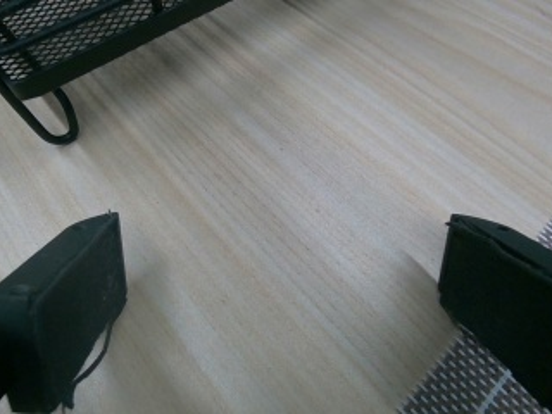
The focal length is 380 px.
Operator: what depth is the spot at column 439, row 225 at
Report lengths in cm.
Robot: about 11.0 centimeters
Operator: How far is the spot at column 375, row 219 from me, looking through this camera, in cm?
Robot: about 11.0 centimeters
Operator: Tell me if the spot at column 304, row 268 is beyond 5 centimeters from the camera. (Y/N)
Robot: Y
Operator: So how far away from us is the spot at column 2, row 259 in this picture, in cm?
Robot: about 9.7 centimeters
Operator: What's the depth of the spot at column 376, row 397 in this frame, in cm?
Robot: about 8.8 centimeters
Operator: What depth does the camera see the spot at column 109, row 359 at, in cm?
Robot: about 8.7 centimeters
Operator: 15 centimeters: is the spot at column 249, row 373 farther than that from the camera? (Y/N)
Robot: N
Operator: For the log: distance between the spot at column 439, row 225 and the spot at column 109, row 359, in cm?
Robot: about 9.5 centimeters
